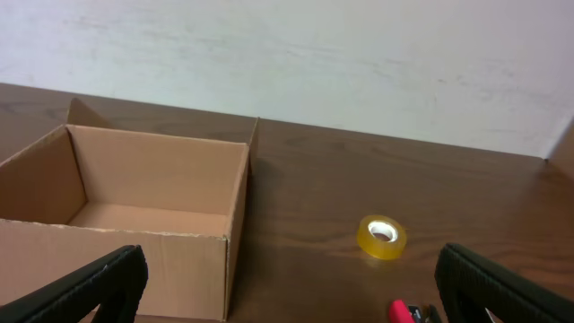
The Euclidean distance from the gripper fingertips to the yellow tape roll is 28 cm.
